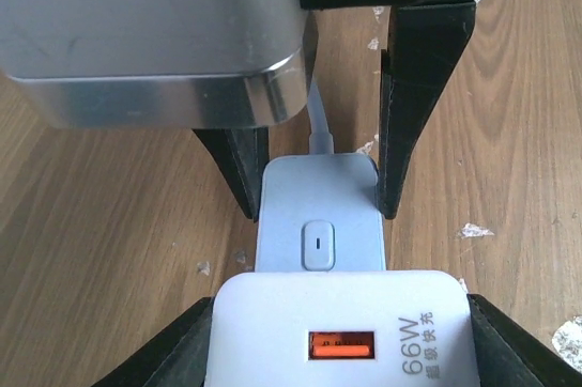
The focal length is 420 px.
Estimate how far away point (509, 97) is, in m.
0.205
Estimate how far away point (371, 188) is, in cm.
15.4
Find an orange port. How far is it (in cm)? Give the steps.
Pixel: (326, 344)
Endpoints: (309, 345), (373, 345)
Apparent span = 373 − 309 = 64 px
True span ≈ 1.2 cm
Distance from the camera = focal length × true span ÷ apparent span = 420 × 1.2 ÷ 64 = 7.9 cm
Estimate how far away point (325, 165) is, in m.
0.159
